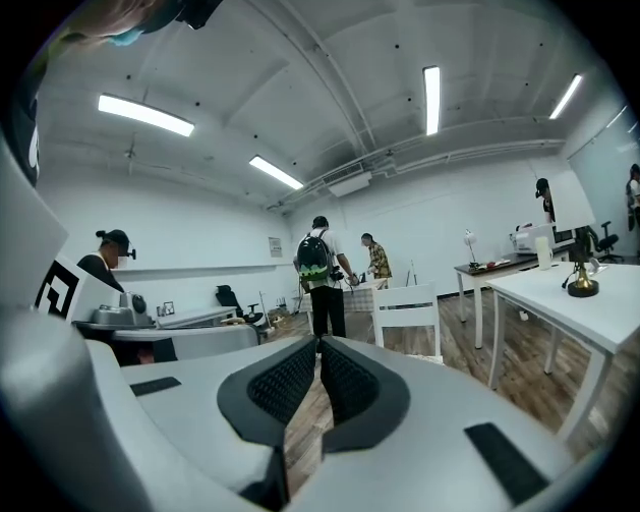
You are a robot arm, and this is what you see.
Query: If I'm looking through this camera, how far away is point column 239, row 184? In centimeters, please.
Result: 289.2cm.
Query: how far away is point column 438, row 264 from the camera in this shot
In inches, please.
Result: 109.2in.
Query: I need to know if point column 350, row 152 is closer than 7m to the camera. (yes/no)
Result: Yes.
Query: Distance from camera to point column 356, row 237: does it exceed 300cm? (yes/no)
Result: Yes.
